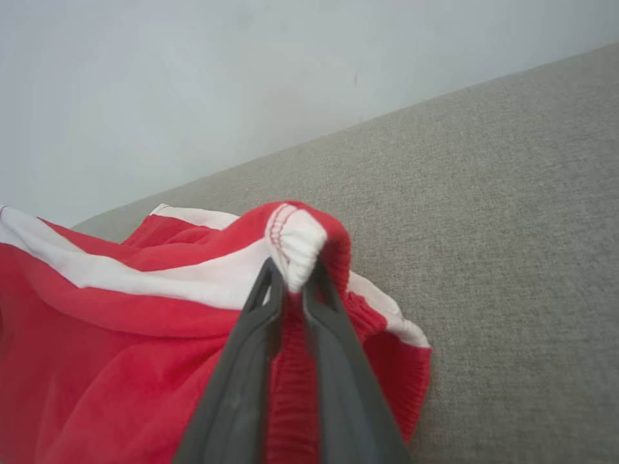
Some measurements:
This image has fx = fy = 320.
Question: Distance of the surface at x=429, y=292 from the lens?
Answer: 13.7 cm

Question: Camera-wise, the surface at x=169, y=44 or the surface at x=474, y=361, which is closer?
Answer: the surface at x=474, y=361

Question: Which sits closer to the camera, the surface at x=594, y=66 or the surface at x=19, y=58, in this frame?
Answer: the surface at x=594, y=66

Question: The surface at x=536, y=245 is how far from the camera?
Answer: 13.1 cm

